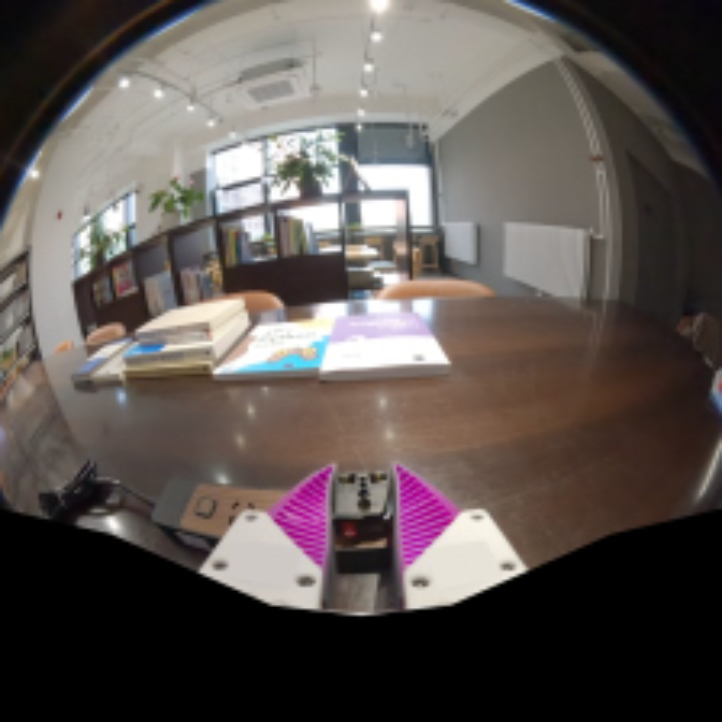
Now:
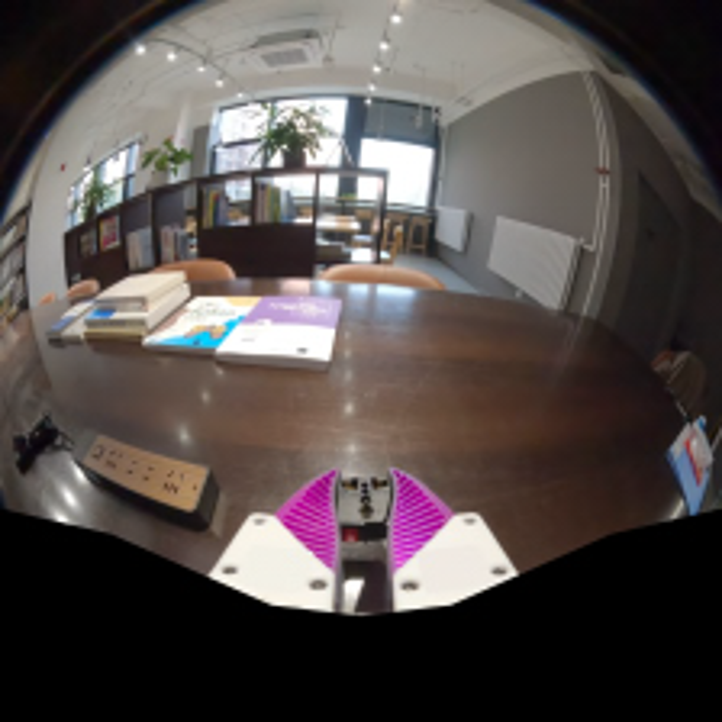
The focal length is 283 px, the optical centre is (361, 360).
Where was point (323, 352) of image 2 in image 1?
[439, 357]
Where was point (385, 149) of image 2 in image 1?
[384, 173]
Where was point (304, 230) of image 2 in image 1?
[333, 259]
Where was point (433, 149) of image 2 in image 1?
[428, 167]
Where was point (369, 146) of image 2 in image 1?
[367, 172]
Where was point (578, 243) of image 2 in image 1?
[588, 234]
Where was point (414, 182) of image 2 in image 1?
[416, 202]
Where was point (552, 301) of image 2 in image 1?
[573, 294]
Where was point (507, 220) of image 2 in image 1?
[515, 225]
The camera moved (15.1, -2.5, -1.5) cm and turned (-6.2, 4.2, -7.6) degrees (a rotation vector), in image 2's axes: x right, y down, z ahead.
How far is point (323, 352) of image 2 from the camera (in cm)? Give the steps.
Match in image 1: (439, 357)
Lens distortion: small
Without the rotation = (439, 357) rotated by (6.2, -4.2, 7.6) degrees = (419, 336)
Parallax in x = 419 - 323 = 96 px
Pixels from centre = 419 - 361 = 58 px
Depth = (focal length · move right - pixels from centre · move ahead) / parallax = (283 · 15.1 - 58 · (-1.5)) / 96 = (4273.3 - (-87)) / 96 = 4360.3 / 96 = 45.4 cm
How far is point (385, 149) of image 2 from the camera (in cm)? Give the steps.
Match in image 1: (384, 173)
Lens distortion: too large to triangulate
Estimated depth ≈ 472.2 cm
